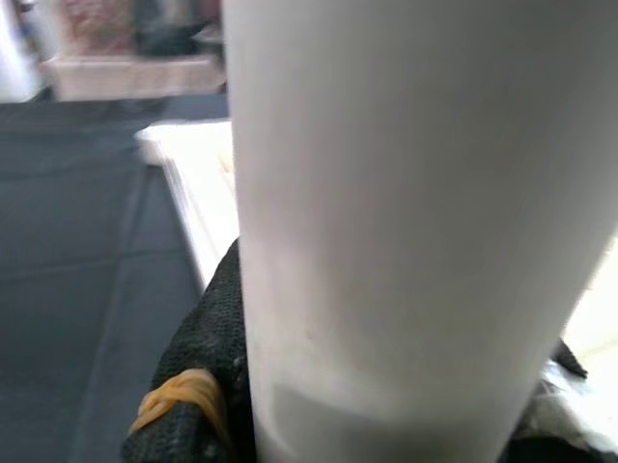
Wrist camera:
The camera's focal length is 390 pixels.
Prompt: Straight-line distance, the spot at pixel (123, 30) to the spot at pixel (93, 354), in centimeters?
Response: 117.8 centimetres

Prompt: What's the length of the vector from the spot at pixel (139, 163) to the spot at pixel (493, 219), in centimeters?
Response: 49.3 centimetres

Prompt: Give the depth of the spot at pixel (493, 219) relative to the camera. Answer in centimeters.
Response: 5.1 centimetres

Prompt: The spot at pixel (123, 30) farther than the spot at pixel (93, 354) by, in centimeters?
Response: 89.7 centimetres

